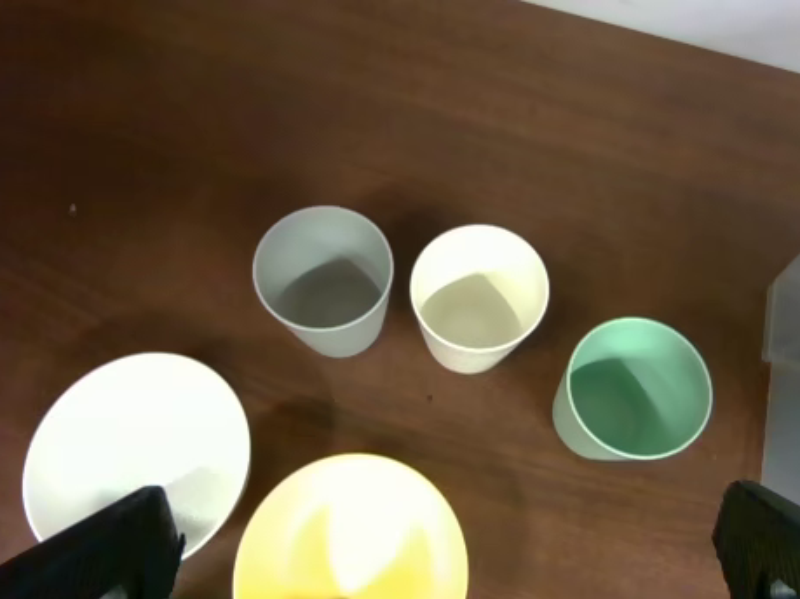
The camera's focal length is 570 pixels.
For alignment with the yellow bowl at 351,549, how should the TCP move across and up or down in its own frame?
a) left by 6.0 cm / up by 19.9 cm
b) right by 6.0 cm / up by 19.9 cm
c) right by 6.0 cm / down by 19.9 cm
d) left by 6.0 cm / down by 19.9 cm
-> d
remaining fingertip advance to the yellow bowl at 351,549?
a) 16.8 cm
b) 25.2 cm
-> a
